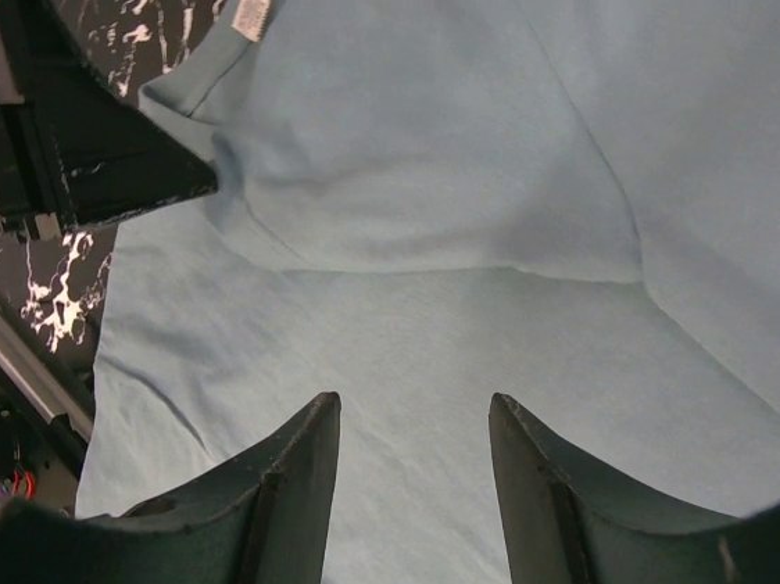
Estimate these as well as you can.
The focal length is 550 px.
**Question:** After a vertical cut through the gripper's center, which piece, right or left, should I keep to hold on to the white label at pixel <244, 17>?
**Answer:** left

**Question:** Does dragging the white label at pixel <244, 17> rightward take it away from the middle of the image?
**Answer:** no

